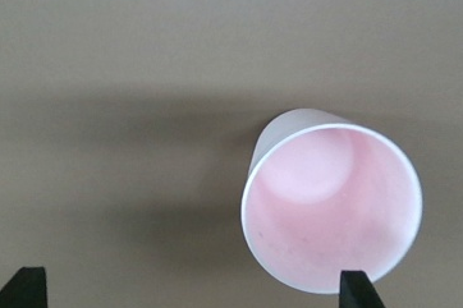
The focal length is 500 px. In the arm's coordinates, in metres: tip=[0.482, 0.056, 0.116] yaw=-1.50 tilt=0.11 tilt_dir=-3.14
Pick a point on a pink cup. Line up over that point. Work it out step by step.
Pink cup: at (331, 197)
Spot straight below the gripper: (210, 156)
Error right in the image ≈ 0.070 m
Error up in the image ≈ -0.025 m
Image right, in the arm's axes = (cos(yaw), sin(yaw)) = (cos(-1.50), sin(-1.50)) = (0.071, -0.997)
Image up, in the arm's axes = (-sin(yaw), cos(yaw)) = (0.997, 0.071)
Move = error right · image right + error up · image up = 0.070 · (0.071, -0.997) + (-0.025) · (0.997, 0.071) = (-0.020, -0.072) m
Target = tip + move = (0.482, 0.056) + (-0.020, -0.072) = (0.462, -0.016) m
Length of the move = √((-0.020)² + (-0.072)²) = 0.075 m
Lined up already (within 0.02 m)? 0.075 ≥ 0.02, so no
